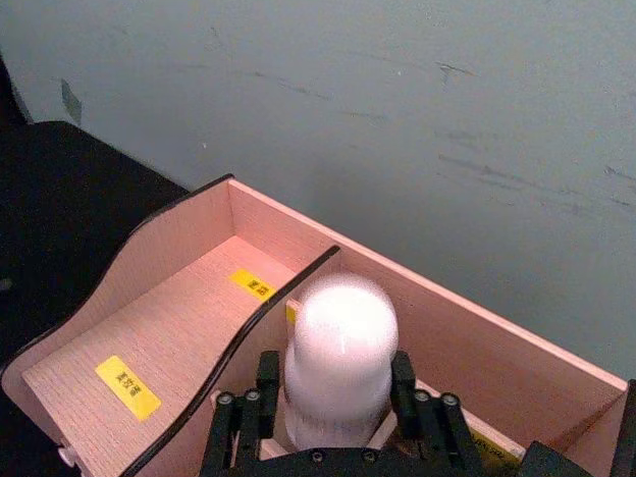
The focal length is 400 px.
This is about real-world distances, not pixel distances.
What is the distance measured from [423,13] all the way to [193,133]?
31.1cm

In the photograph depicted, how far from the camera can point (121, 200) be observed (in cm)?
51.8

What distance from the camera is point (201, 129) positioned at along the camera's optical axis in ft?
1.50

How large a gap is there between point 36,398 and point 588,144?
364 mm

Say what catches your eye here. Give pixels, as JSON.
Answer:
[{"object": "facial cleanser", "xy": [340, 354]}]

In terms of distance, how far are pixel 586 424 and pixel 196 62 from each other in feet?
1.39

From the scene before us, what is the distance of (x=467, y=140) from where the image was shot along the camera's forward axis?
0.883 feet

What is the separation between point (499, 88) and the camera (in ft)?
0.79

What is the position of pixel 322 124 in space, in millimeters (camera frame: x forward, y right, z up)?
(342, 4, 97)

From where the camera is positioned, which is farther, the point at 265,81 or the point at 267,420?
the point at 265,81

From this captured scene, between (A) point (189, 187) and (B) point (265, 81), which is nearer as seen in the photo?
(B) point (265, 81)

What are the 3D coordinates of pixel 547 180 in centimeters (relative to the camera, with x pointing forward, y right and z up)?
(25.0, 14.3, 3.6)

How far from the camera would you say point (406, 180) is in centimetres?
31.8

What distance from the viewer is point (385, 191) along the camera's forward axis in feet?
1.10

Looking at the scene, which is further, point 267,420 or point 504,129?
point 504,129

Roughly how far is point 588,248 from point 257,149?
300 millimetres

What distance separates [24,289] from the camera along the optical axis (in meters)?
0.40

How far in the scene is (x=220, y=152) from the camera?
1.500 feet
